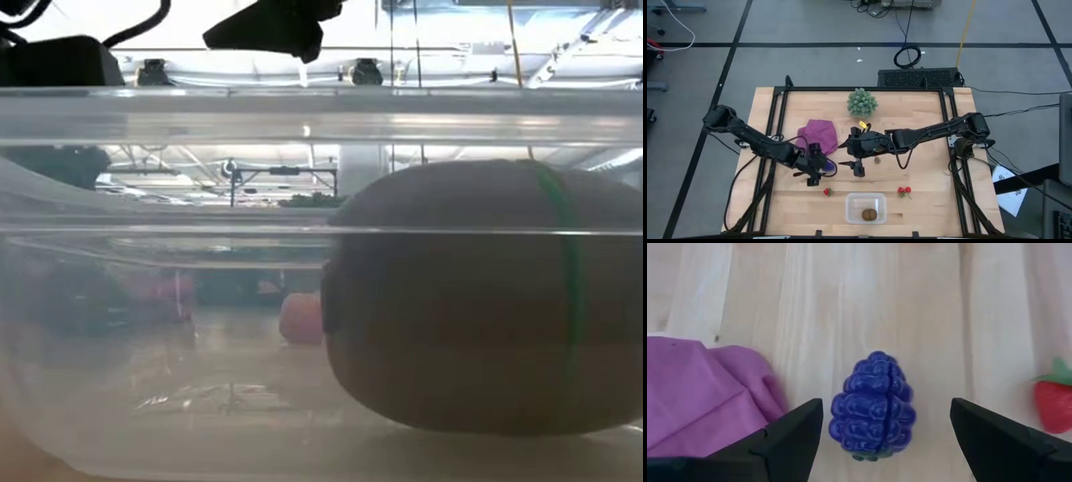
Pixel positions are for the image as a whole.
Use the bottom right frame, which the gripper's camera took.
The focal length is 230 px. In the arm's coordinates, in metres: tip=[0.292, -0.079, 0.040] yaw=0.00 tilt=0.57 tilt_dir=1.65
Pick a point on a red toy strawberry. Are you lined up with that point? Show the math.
Red toy strawberry: at (1064, 400)
Going straight down, the gripper lands at: (888, 410)
Gap right in the picture: about 0.100 m
Gap up in the picture: about 0.006 m
Picture right, in the arm's axes = (cos(yaw), sin(yaw)) = (cos(0.00), sin(0.00)) = (1.000, 0.000)
Picture up, in the arm's axes = (-sin(yaw), cos(yaw)) = (0.000, 1.000)
Move = gap right * picture right + gap up * picture up = 0.100 * (1.000, 0.000) + 0.006 * (0.000, 1.000) = (0.100, 0.006) m
Target = tip + move = (0.292, -0.079) + (0.100, 0.006) = (0.392, -0.073) m
Length of the move = sqrt(0.100^2 + 0.006^2) = 0.100 m
Lined up (within 0.02 m)? 0.100 >= 0.02, so no
